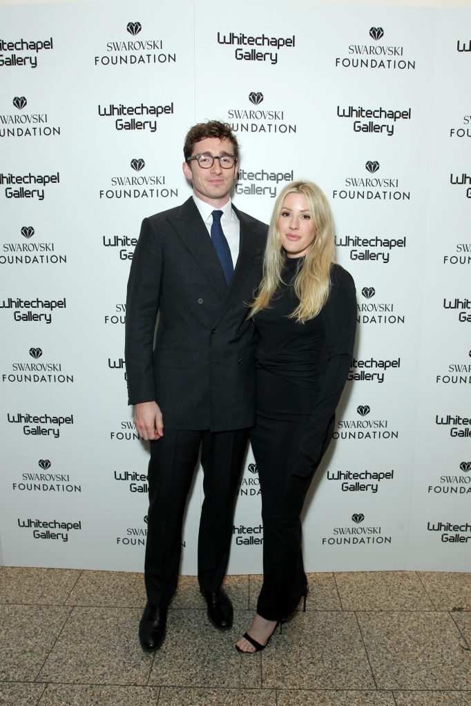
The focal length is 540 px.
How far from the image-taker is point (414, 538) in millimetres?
2982

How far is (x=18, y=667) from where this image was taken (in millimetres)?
2221

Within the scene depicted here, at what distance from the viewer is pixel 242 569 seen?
9.68 feet

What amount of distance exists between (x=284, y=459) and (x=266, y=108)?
1.65m

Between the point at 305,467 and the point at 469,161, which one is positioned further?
the point at 469,161

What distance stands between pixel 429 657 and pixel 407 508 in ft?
2.65

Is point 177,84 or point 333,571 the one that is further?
point 333,571

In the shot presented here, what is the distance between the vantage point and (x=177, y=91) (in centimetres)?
254

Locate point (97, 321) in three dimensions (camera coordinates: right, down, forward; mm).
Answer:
(-707, -159, 2758)

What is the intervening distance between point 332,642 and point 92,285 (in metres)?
2.02

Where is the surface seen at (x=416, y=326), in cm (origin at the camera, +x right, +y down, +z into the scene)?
(93, -14, 277)

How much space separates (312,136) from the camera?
8.49 feet

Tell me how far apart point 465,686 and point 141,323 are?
1.95 m

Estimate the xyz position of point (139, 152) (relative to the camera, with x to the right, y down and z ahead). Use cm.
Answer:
(-46, -97, 260)

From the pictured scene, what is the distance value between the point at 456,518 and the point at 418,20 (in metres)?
2.54

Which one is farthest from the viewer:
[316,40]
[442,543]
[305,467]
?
[442,543]

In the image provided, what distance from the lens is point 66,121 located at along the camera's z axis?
2.59m

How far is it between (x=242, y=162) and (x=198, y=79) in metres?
0.43

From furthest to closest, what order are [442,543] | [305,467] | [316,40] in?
[442,543] → [316,40] → [305,467]

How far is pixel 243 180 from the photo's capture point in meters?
2.62

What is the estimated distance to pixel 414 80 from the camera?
2562mm

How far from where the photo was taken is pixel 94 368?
9.21 feet

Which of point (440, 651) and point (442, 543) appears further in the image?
point (442, 543)
